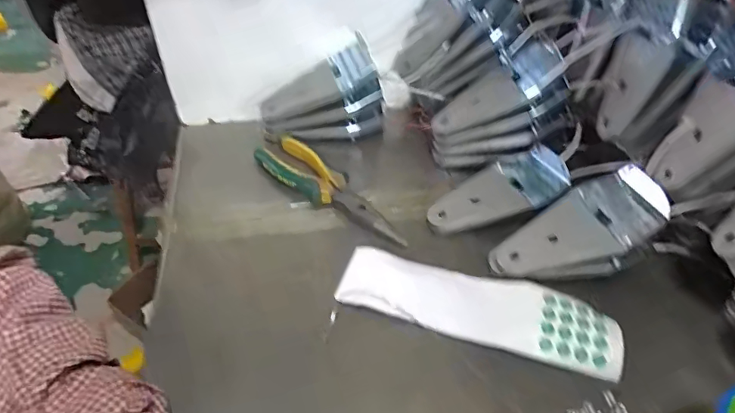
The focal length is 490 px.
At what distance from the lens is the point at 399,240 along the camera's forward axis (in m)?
0.44

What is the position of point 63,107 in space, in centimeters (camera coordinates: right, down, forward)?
(-67.9, -22.2, 108.6)

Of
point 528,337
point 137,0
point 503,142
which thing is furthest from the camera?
point 137,0

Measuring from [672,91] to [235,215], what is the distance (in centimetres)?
40.2

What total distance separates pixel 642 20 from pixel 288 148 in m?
0.35

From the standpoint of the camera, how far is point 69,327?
31.2 centimetres

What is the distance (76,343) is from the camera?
30.8 centimetres

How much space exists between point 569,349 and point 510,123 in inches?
9.14

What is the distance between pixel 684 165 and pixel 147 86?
557mm

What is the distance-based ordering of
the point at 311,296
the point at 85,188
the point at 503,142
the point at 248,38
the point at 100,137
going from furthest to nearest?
the point at 85,188
the point at 100,137
the point at 248,38
the point at 503,142
the point at 311,296

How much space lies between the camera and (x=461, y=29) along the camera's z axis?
0.49 meters

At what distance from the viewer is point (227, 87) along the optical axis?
0.70 m

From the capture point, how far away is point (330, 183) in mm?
483

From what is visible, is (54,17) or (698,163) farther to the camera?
(54,17)

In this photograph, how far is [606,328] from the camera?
0.38 m

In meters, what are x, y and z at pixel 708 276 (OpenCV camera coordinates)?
(0.291, 0.060, 0.415)

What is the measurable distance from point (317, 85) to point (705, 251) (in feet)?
1.32

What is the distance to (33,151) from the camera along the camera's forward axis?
1760 millimetres

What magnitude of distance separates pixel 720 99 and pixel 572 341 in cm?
21.6

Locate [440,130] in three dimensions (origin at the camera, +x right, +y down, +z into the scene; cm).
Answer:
(7.7, -8.0, 51.3)

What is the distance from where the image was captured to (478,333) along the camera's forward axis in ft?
1.24

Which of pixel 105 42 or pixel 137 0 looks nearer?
pixel 137 0

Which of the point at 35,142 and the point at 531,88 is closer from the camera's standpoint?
the point at 531,88
